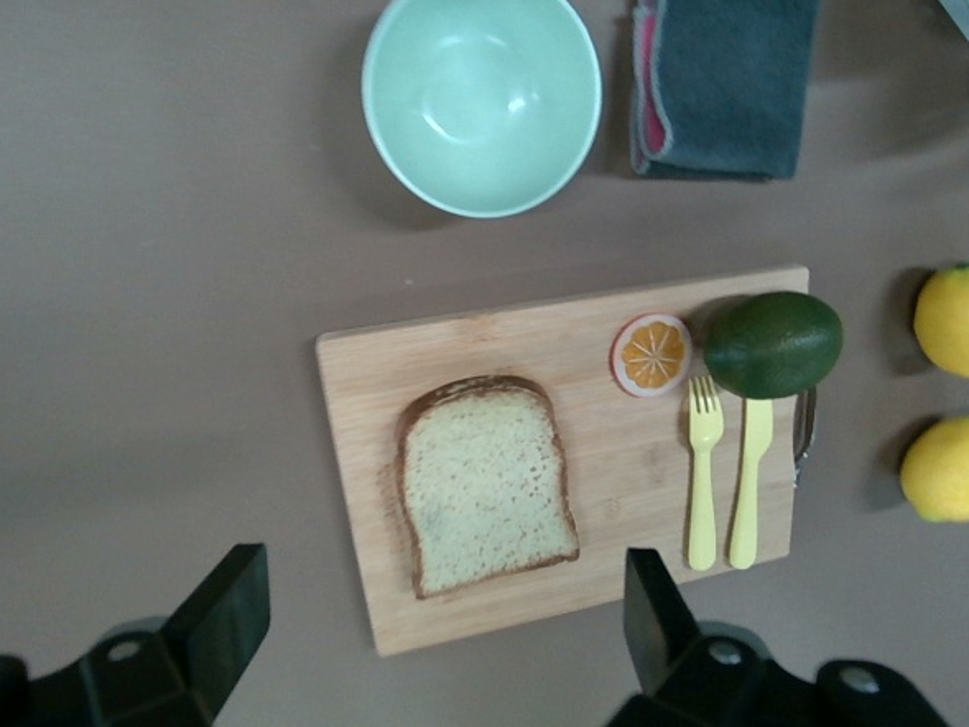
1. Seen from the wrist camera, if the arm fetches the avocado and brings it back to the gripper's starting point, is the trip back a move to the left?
yes
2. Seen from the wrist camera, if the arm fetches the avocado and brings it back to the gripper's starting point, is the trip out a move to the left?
no
